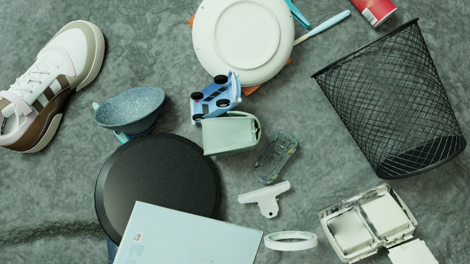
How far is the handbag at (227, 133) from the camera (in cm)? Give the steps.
Edge pixels: (202, 133), (262, 133)
True size ≈ 10.8 cm
Size in the image = 262 - 202 = 60 px
Focal length ≈ 340 px
Distance from the camera = focal length * true size / size in the image = 340 * 10.8 / 60 = 61.2 cm
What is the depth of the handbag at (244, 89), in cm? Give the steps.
Edge pixels: (195, 13), (256, 89)
True size ≈ 18.2 cm
Size in the image = sqrt((256 - 195)^2 + (89 - 13)^2) = 97 px
Distance from the camera = focal length * true size / size in the image = 340 * 18.2 / 97 = 63.8 cm
